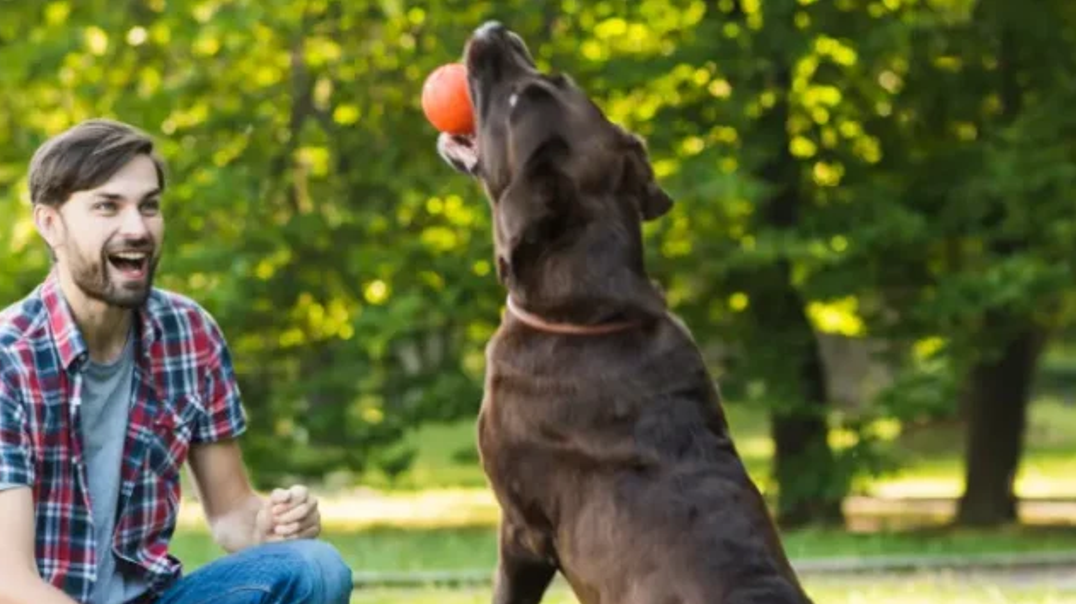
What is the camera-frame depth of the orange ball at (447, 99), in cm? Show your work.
Opposite edges: (451, 62), (451, 135)
Physical size across the line of sight ~ 15.6 cm
Size in pixels = 135 - 62 = 73 px
Focal length ~ 2010 px
Distance = focal length * physical size / size in pixels = 2010 * 15.6 / 73 = 429.5 cm
